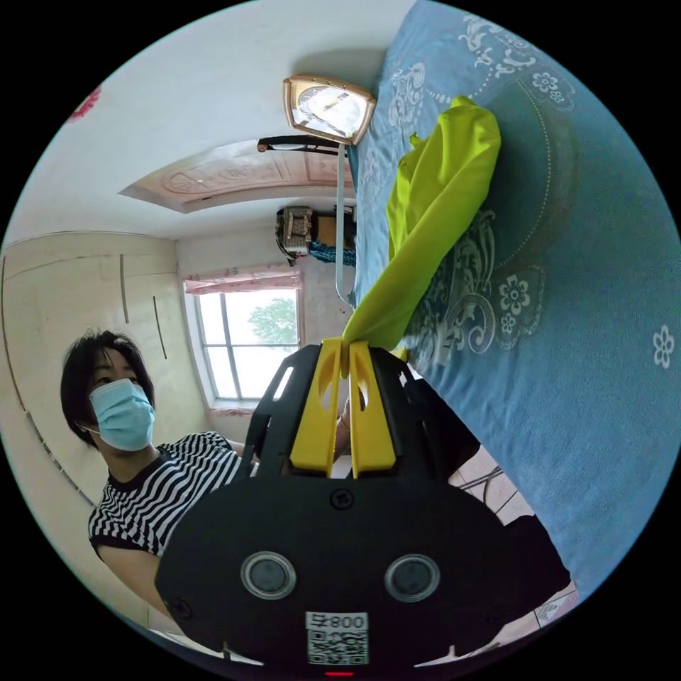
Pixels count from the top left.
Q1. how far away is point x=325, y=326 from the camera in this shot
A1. 3.39 m.

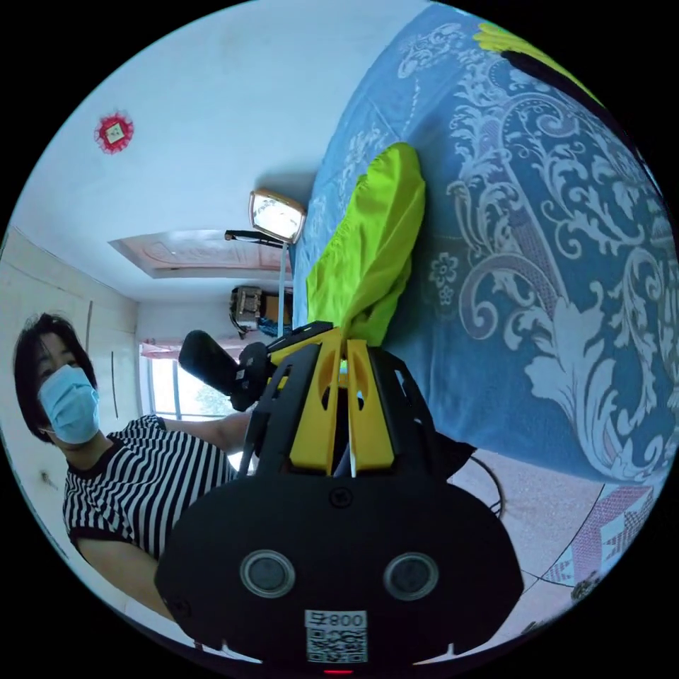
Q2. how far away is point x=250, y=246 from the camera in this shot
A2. 1.71 m.

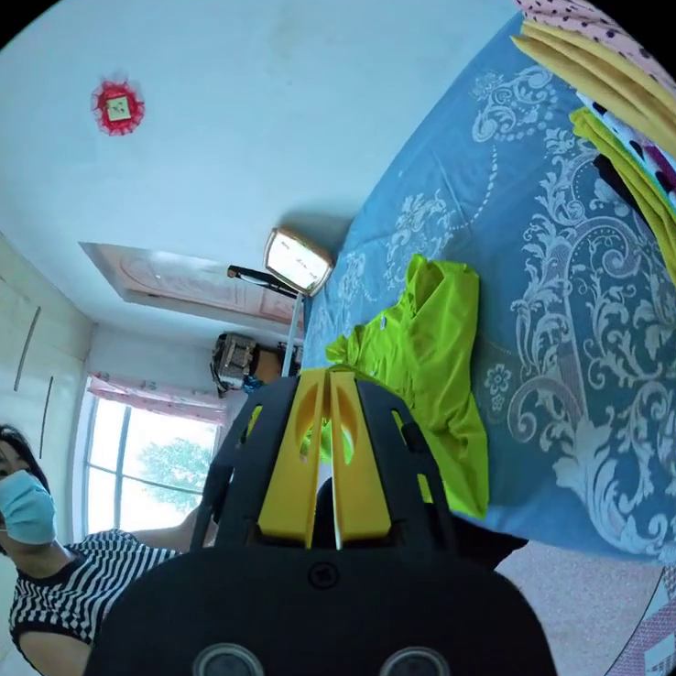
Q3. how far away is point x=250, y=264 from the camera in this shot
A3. 1.61 m.

